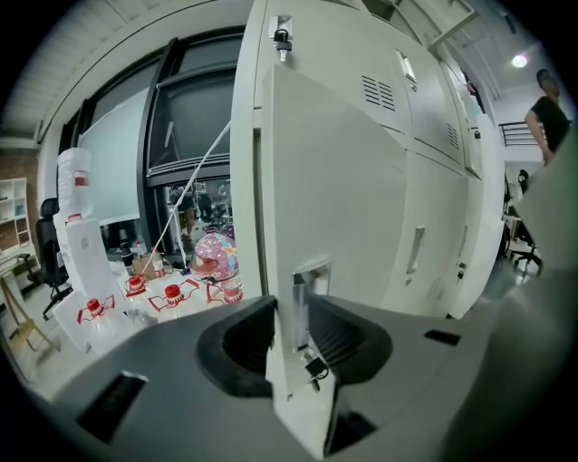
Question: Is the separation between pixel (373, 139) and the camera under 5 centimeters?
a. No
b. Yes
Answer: a

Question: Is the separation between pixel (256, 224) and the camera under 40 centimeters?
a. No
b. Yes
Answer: b

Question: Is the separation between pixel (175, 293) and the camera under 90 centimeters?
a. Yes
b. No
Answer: a

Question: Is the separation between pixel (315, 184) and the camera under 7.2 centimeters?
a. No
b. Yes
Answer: a

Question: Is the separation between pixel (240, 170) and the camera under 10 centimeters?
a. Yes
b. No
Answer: b

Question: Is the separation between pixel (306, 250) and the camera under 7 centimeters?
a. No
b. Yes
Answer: a

